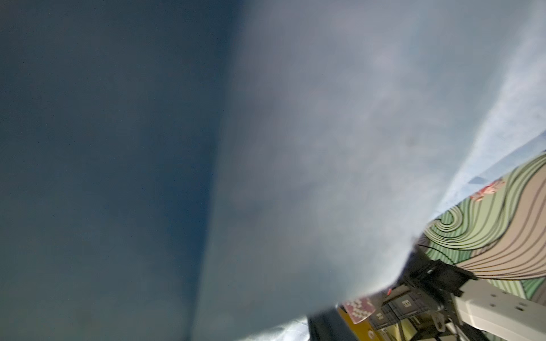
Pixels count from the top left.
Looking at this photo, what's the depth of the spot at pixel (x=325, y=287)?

0.088 m or so.

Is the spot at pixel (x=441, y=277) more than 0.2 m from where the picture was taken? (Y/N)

Y

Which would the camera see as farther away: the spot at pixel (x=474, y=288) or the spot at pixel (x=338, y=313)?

The spot at pixel (x=474, y=288) is more distant.

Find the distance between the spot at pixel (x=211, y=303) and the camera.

The depth is 0.064 m.

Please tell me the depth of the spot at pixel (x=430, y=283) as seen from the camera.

That's 0.361 m.

